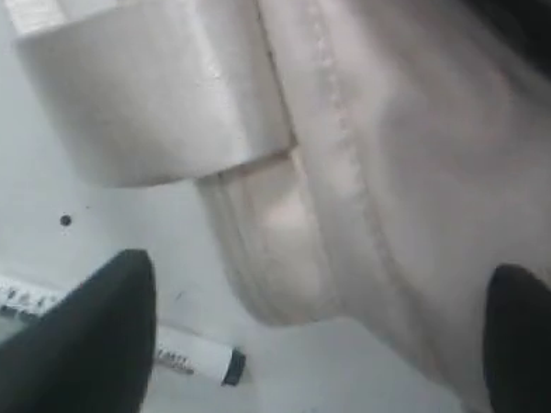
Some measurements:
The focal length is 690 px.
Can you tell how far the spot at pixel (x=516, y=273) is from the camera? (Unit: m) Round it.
About 0.12 meters.
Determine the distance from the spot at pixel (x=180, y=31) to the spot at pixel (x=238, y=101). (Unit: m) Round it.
approx 0.02 meters
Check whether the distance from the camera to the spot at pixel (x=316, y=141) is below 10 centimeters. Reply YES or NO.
NO.
